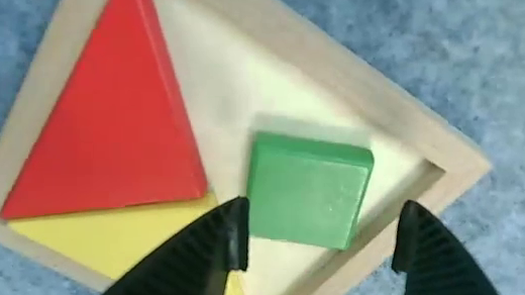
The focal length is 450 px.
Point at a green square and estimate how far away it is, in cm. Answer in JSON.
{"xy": [308, 189], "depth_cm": 13.5}
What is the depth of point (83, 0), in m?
0.11
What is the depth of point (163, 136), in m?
0.13
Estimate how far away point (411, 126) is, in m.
0.13
